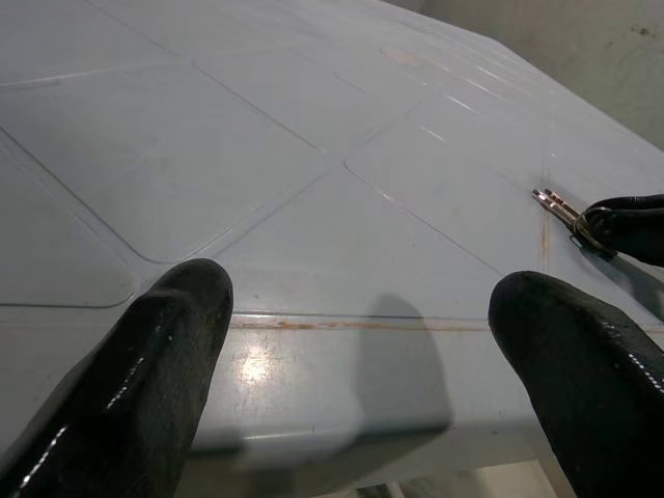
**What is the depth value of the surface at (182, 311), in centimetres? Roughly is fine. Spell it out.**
Seven centimetres

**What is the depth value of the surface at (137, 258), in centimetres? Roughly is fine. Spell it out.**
Twelve centimetres

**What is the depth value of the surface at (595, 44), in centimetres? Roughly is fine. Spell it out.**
Ninety-four centimetres

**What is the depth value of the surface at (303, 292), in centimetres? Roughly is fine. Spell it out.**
Thirteen centimetres

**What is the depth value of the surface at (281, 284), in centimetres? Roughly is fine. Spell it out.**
Thirteen centimetres

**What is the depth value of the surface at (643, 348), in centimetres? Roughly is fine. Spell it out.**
Six centimetres

